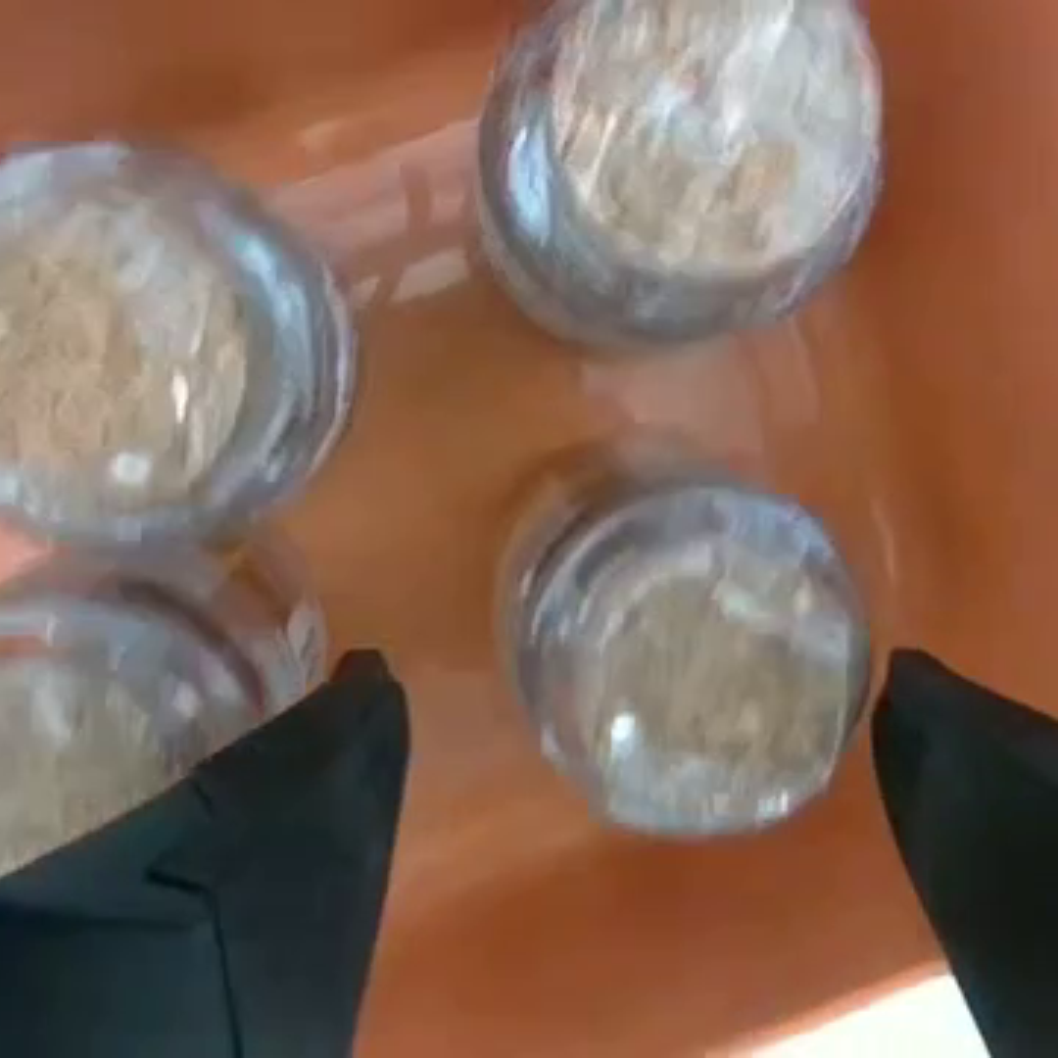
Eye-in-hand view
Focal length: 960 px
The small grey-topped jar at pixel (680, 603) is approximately 3.9cm in width.
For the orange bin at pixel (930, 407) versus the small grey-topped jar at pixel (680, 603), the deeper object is the orange bin.
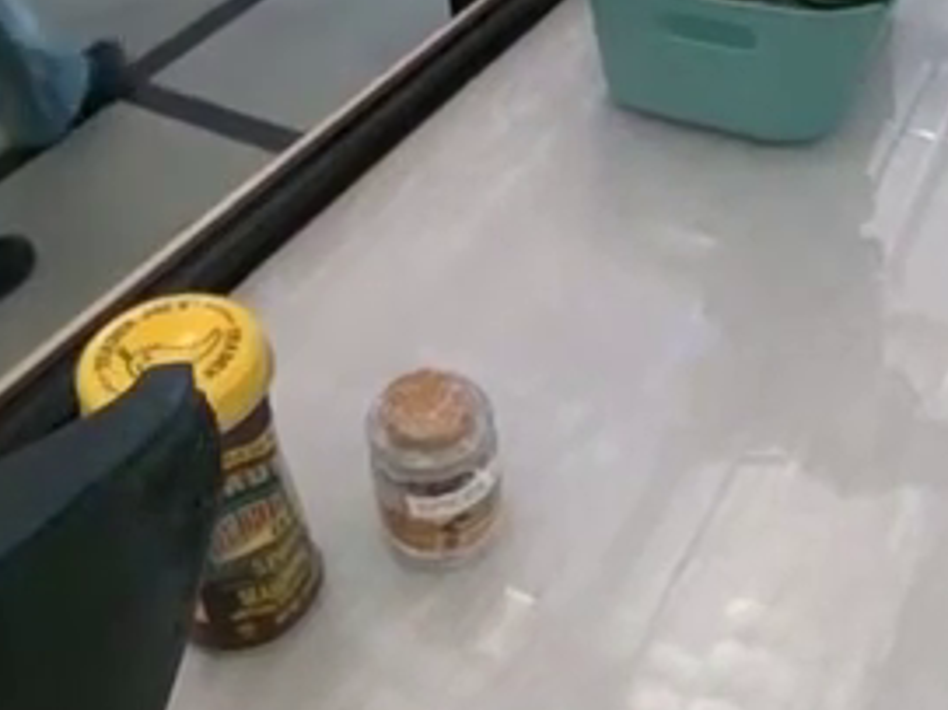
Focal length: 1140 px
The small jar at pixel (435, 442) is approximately 3.8cm in width.
